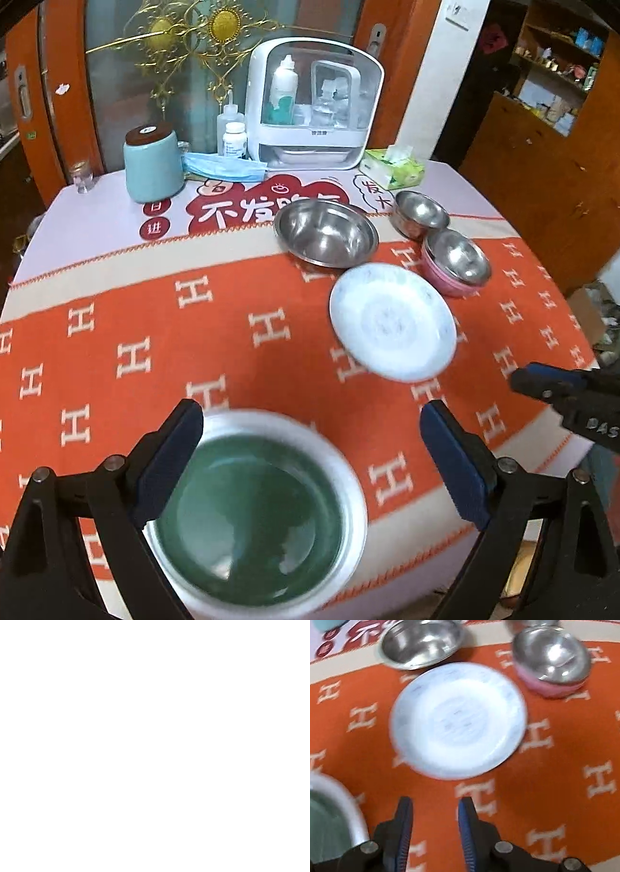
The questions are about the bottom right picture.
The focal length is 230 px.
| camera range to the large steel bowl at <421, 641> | 39.3 centimetres |
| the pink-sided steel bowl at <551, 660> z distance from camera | 32.0 centimetres |
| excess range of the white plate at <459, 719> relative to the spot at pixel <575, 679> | 5.2 centimetres |
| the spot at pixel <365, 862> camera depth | 6.6 centimetres |
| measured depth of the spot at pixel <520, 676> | 30.3 centimetres |
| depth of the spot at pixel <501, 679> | 31.7 centimetres |
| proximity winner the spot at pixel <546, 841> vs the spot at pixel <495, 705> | the spot at pixel <546, 841> |
